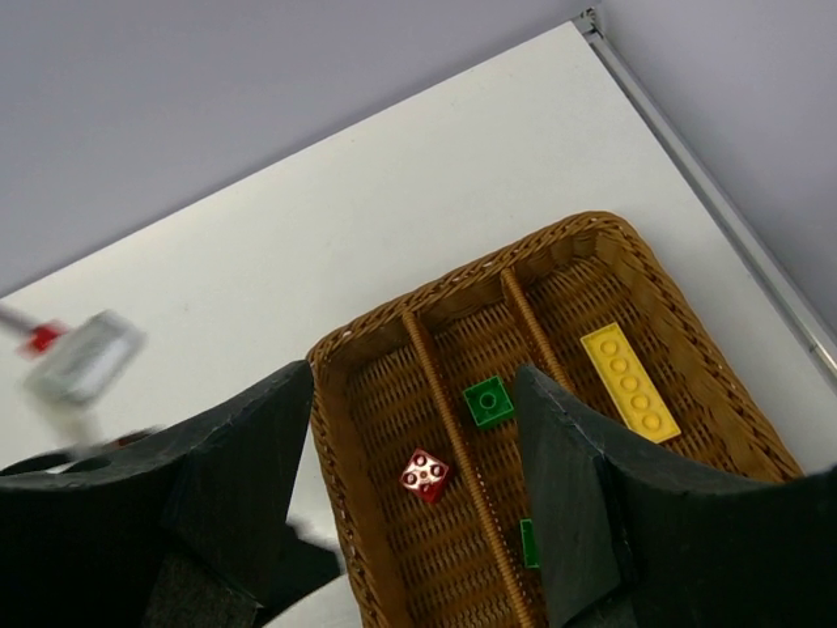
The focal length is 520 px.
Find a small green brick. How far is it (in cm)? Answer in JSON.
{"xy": [489, 404], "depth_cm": 41.6}
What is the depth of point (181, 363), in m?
0.546
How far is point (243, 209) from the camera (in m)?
0.601
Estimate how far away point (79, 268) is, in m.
0.652
